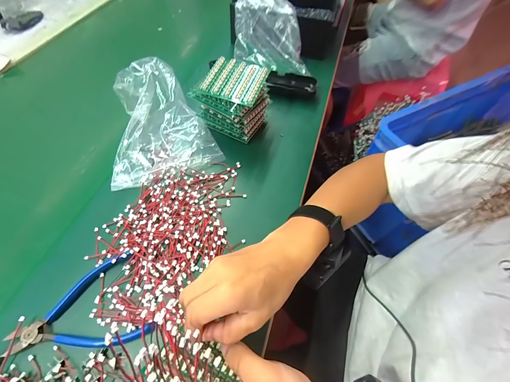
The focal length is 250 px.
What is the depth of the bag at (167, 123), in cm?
41.2
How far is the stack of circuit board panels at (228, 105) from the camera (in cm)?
40.9
